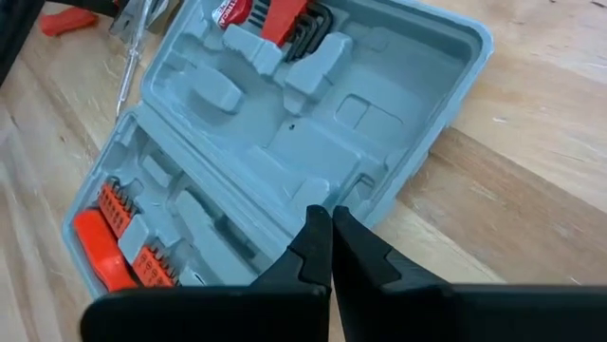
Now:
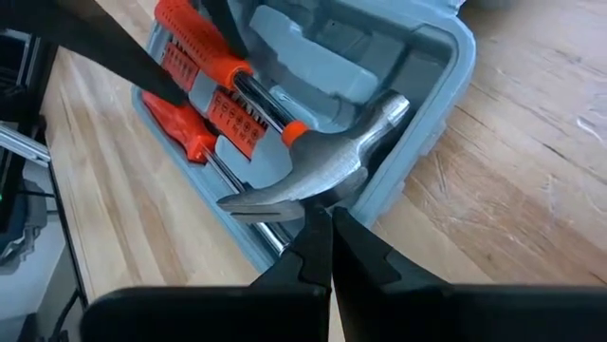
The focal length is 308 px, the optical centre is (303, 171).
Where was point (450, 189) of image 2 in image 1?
hidden
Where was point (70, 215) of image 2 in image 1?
out of view
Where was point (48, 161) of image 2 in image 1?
out of view
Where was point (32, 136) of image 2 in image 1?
out of view
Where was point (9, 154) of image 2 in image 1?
out of view
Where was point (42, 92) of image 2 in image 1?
out of view
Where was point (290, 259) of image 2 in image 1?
on the gripper
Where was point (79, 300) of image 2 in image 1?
out of view
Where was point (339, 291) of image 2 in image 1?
on the gripper
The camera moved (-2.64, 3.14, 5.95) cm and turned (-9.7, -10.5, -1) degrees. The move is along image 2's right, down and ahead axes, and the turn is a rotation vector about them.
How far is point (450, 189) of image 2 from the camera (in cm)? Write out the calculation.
Match in image 1: hidden, so can't triangulate
Depth by eye: about 11.3 cm
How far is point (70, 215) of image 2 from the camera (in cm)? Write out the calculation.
Match in image 1: out of view, so can't triangulate
Depth by eye: about 36.9 cm
